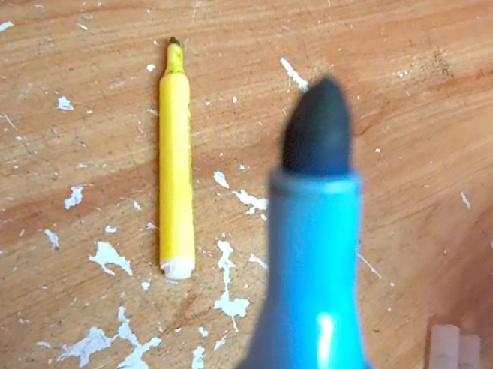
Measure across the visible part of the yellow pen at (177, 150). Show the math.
Actual size ≈ 12.3 cm
Edges: (177, 38), (177, 279)
Size in the image = 279 − 38 = 241 px
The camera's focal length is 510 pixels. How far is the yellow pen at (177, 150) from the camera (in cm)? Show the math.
Depth = focal length × actual size / size in the image = 510 × 12.3 / 241 = 26.0 cm
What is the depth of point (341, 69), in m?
0.333
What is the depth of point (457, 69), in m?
0.395
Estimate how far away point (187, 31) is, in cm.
28.5
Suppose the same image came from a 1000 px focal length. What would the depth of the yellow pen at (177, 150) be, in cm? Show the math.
Depth = focal length × actual size / size in the image = 1000 × 12.3 / 241 = 51.0 cm
